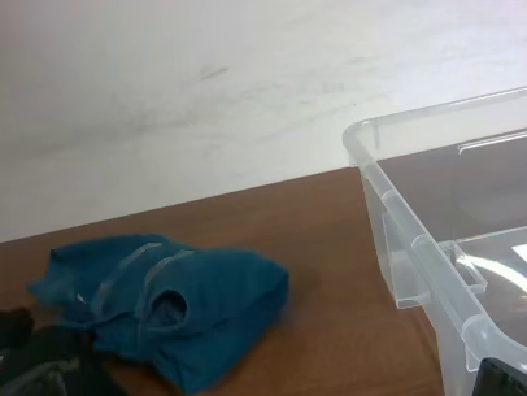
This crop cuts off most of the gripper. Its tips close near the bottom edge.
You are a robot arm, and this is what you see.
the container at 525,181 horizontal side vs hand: Right
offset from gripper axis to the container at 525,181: Right by 0.229 meters, down by 0.052 meters
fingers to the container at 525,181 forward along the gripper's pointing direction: 0.296 meters
